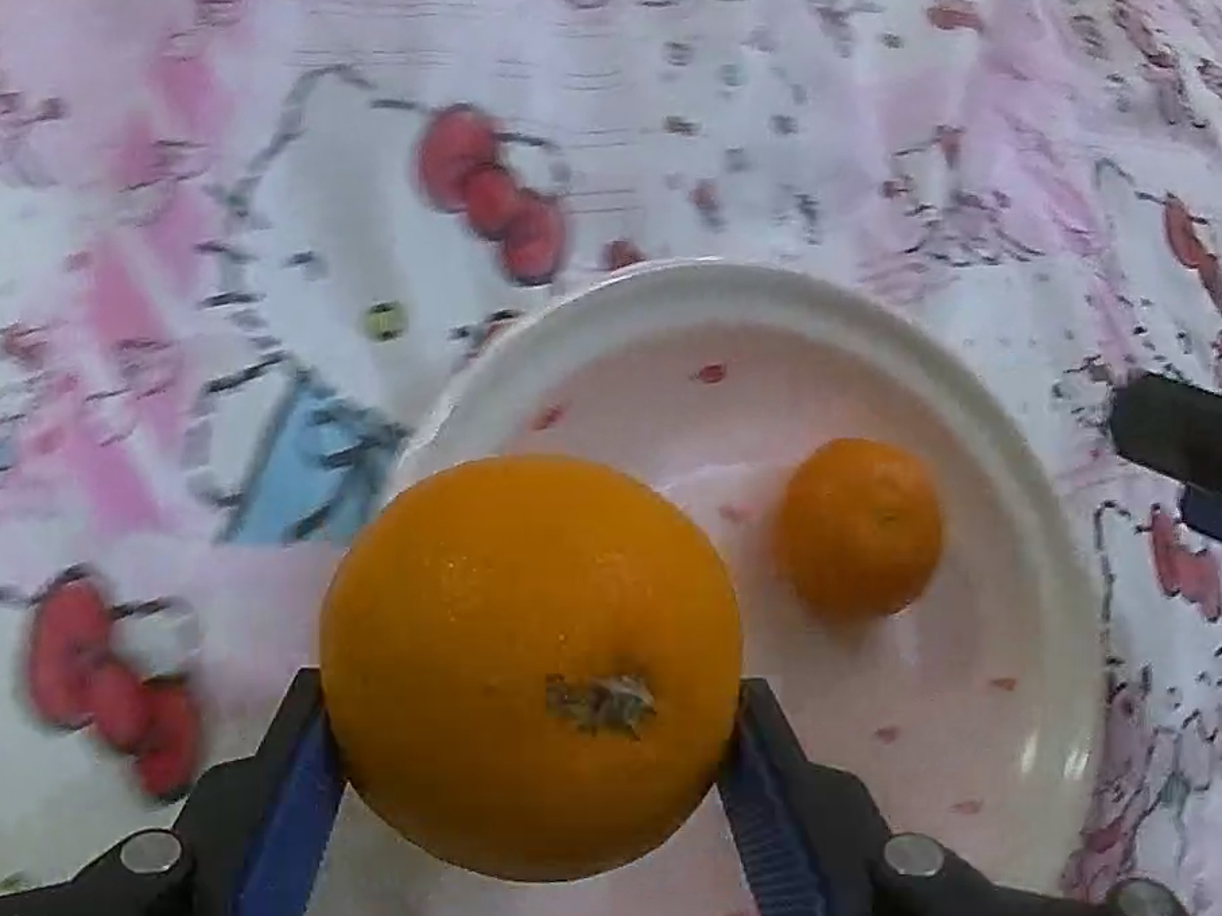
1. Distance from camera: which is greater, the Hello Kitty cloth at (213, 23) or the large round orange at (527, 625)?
Probably the Hello Kitty cloth.
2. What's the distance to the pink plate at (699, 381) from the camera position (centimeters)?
Approximately 20.8 cm.
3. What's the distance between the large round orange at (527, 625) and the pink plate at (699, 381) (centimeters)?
Estimated: 13.3 cm.
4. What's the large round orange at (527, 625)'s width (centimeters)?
Looks like 5.2 cm.
